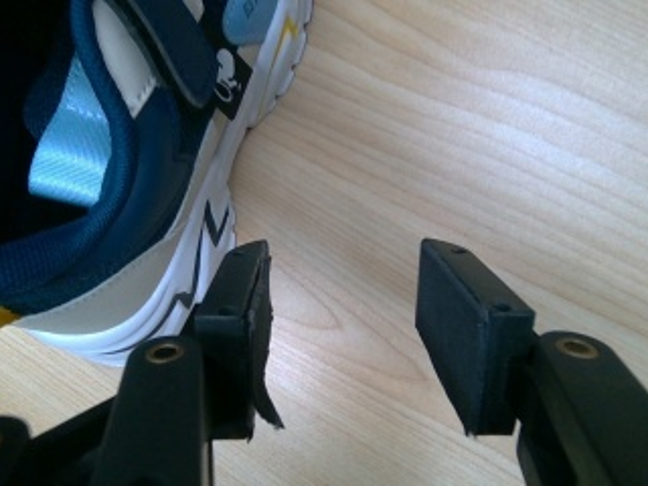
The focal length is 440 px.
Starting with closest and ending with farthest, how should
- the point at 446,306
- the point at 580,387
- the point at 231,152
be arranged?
the point at 580,387
the point at 446,306
the point at 231,152

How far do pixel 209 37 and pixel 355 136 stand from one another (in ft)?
0.239

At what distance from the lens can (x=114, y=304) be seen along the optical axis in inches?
5.39

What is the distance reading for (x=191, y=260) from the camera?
0.160 meters

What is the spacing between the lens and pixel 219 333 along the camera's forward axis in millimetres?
73

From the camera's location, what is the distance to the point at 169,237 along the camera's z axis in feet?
0.463

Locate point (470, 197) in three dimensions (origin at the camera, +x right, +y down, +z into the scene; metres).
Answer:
(0.059, -0.018, 0.180)

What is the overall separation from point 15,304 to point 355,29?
16.1cm

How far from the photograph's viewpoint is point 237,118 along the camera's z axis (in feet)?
0.529

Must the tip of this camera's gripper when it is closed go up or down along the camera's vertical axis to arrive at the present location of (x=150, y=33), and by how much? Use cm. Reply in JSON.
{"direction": "up", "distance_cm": 5.9}

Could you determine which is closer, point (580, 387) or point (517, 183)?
point (580, 387)

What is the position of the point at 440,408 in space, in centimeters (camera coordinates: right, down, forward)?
(4.6, 6.6, 17.7)

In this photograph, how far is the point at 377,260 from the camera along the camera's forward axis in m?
0.182

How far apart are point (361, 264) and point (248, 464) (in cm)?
9.7

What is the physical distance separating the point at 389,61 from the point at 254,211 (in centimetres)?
8.5

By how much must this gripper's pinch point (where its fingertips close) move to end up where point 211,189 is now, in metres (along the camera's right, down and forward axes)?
(-0.047, -0.026, 0.049)

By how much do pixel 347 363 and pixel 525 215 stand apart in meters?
0.093

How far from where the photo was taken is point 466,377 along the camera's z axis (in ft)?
0.263

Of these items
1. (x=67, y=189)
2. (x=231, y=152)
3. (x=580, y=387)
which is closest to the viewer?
(x=580, y=387)

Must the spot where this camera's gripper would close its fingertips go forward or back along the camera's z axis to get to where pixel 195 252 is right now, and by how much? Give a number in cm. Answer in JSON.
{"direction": "forward", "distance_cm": 4.9}

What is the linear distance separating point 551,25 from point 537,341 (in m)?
0.160

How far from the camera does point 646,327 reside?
171 millimetres

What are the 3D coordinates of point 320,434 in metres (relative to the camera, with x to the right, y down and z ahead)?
(-0.001, 0.079, 0.181)

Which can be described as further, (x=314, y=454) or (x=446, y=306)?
(x=314, y=454)

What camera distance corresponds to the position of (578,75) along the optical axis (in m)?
0.178

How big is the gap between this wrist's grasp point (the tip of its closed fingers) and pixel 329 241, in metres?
0.072

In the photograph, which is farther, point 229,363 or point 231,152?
point 231,152
